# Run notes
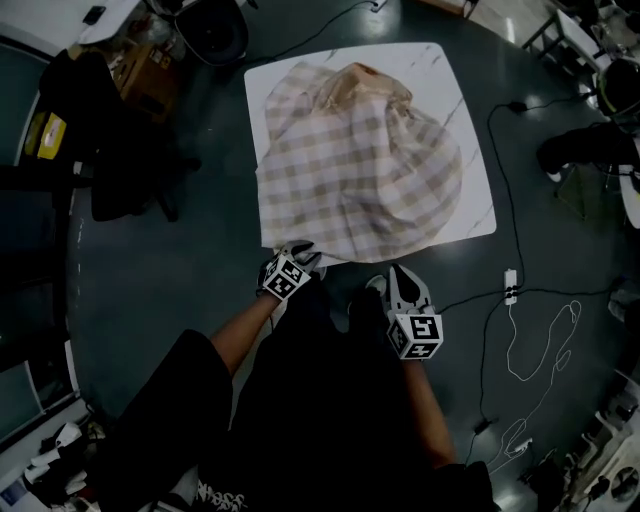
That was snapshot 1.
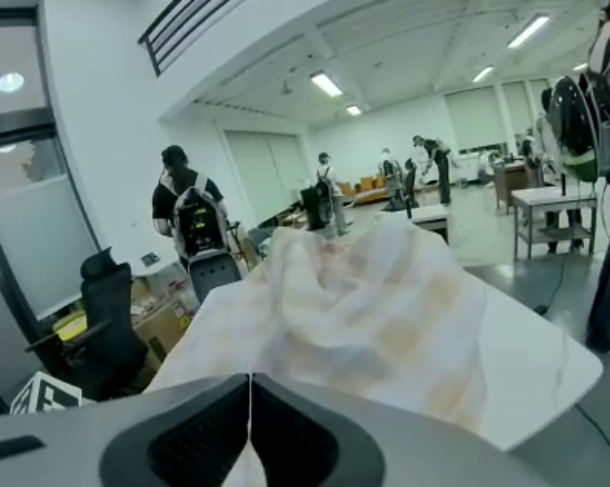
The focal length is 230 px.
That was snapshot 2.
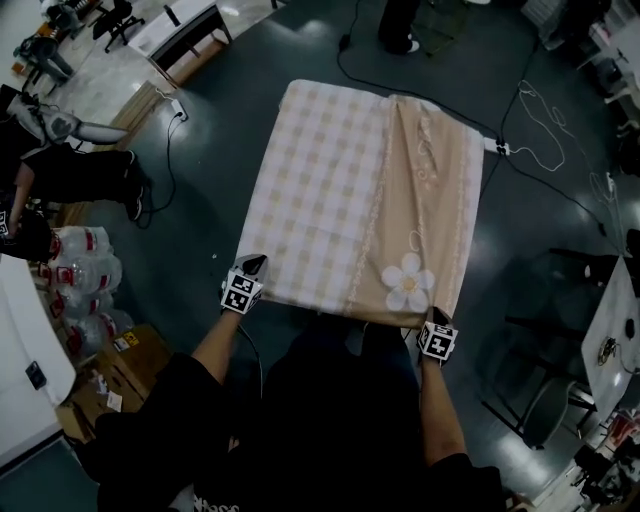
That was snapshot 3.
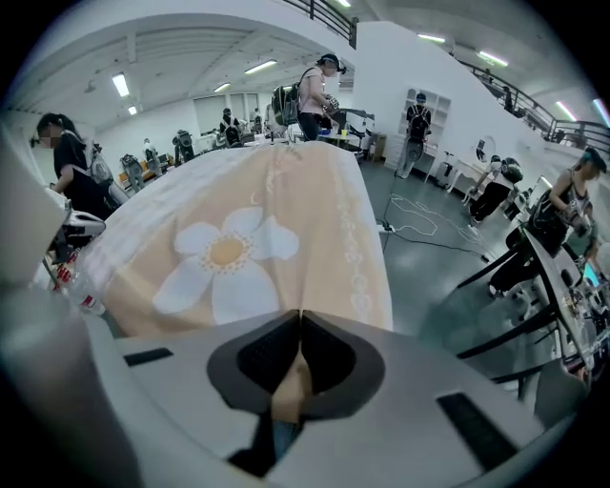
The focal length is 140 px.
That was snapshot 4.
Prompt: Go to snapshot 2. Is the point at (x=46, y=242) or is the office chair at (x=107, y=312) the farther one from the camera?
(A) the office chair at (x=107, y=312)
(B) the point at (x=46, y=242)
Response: (B) the point at (x=46, y=242)

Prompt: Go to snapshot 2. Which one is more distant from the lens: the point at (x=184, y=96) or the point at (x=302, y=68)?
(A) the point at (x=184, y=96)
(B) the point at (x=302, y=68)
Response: (B) the point at (x=302, y=68)

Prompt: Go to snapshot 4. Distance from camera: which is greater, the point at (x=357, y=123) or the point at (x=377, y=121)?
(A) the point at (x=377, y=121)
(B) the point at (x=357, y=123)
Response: (A) the point at (x=377, y=121)

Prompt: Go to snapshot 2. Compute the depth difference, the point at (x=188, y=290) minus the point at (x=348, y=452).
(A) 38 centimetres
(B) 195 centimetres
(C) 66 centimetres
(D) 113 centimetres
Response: (B) 195 centimetres

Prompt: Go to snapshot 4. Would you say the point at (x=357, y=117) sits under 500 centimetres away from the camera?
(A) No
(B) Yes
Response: (B) Yes

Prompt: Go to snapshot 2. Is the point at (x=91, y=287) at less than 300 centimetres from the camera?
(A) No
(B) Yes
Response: (B) Yes

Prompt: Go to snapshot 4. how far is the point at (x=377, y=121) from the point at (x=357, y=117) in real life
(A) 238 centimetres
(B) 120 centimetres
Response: (B) 120 centimetres

